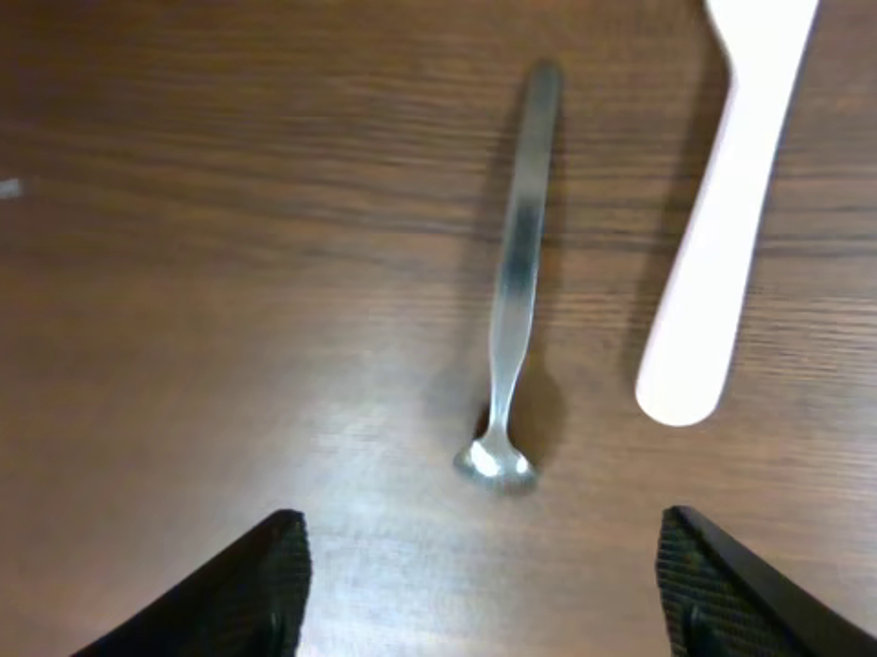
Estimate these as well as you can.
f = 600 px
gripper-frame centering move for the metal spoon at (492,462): right 0.2 centimetres, down 5.4 centimetres
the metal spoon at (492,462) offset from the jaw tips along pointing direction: 8.7 centimetres
